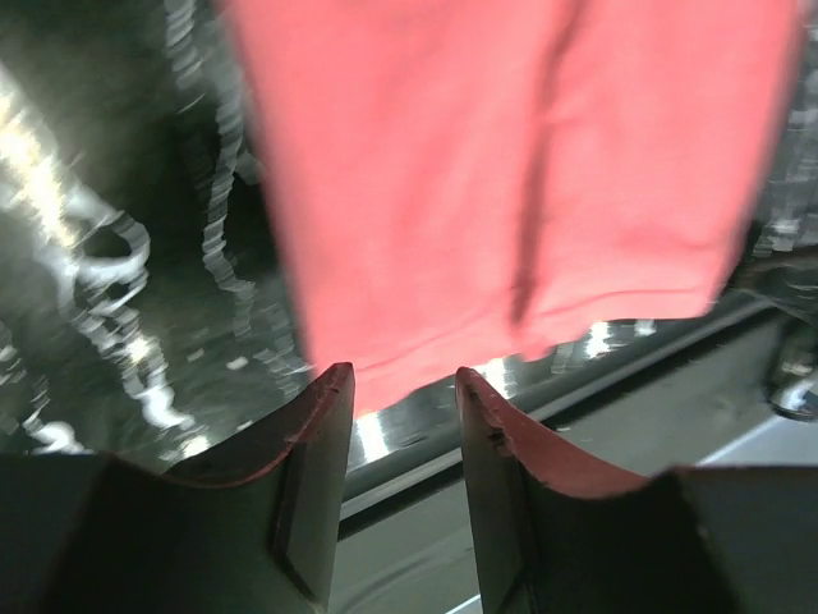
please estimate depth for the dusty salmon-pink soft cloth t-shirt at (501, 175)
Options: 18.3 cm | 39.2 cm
18.3 cm
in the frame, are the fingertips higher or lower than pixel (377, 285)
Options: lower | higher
lower
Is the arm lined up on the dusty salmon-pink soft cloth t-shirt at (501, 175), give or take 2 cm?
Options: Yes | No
No
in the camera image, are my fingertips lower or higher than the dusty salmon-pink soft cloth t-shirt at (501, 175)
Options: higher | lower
lower
